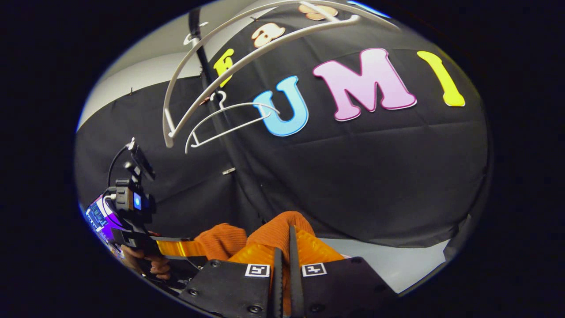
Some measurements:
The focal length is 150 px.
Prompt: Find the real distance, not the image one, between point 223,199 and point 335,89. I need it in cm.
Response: 110.1 cm

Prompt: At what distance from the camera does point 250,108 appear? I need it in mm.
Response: 786 mm

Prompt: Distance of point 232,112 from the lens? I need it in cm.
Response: 90.4 cm

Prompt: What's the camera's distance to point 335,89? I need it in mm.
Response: 454 mm

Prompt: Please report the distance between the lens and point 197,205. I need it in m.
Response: 0.866 m

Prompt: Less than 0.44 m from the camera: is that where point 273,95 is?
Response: No

